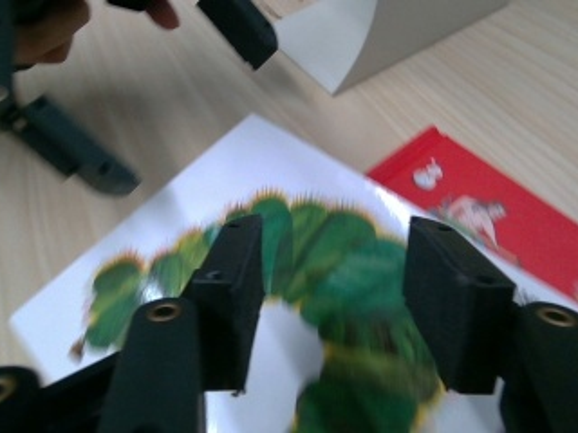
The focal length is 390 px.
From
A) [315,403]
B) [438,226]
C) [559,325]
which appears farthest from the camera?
[315,403]

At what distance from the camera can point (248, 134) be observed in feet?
0.588

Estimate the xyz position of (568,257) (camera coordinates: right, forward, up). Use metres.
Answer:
(0.104, 0.144, -0.015)

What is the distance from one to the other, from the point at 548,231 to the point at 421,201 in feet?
0.160

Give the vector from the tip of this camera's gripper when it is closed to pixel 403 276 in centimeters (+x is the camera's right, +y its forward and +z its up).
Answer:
(2.5, 0.8, -1.2)

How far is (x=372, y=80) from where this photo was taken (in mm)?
224

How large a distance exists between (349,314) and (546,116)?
0.498 feet

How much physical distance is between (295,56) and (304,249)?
150mm

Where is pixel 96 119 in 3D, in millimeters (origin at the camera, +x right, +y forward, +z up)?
(-115, 236, 58)

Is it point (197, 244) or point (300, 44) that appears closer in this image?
point (197, 244)

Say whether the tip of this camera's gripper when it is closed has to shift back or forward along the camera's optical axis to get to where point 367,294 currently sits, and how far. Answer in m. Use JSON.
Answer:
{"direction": "forward", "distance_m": 0.019}

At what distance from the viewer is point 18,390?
53 mm

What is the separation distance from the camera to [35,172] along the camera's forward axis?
0.219 m

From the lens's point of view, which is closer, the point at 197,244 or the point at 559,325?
the point at 559,325

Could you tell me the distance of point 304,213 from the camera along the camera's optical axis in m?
0.151

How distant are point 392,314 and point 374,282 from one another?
12 millimetres

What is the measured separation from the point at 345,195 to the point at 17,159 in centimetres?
19.4

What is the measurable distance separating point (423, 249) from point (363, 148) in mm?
115

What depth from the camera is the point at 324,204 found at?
15.3 centimetres

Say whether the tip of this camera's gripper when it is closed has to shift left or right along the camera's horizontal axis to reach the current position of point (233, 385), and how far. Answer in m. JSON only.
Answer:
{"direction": "left", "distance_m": 0.021}

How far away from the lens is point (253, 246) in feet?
0.279

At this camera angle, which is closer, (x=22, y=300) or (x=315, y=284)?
(x=315, y=284)

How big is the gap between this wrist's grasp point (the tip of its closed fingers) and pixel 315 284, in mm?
29

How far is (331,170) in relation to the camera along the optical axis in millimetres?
161

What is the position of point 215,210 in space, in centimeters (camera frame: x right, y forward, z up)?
(-2.9, 15.9, 0.3)

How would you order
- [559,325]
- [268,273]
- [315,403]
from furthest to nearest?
[268,273], [315,403], [559,325]

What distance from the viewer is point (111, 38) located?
0.283 m
